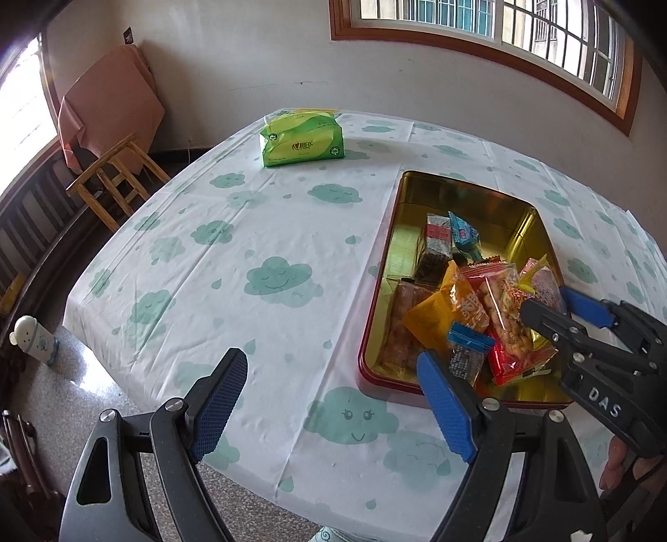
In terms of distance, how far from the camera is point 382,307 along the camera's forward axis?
219 millimetres

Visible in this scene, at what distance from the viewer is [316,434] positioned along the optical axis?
16.3 cm

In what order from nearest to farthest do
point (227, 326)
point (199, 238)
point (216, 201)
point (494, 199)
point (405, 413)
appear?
point (405, 413) < point (227, 326) < point (494, 199) < point (199, 238) < point (216, 201)

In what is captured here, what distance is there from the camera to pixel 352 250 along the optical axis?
0.263 m

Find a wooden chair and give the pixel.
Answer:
(113,179)

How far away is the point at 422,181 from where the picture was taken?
0.880 feet

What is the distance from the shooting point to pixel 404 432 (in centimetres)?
15.9

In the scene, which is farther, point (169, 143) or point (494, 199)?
point (169, 143)

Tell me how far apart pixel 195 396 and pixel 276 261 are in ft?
0.649

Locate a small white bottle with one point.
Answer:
(36,338)

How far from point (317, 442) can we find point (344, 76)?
1374 mm

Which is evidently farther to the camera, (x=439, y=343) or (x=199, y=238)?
(x=199, y=238)

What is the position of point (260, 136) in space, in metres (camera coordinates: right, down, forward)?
(-0.116, -0.239, 0.359)

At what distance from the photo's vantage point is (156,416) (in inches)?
2.37

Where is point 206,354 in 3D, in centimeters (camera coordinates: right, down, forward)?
(-11.1, 6.2, 20.2)

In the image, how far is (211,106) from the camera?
131.0 cm

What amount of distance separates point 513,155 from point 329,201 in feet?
1.520

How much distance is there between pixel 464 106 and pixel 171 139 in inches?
85.72

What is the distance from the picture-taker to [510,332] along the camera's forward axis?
0.495 ft

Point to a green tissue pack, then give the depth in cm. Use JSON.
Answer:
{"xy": [302, 140], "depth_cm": 35.2}
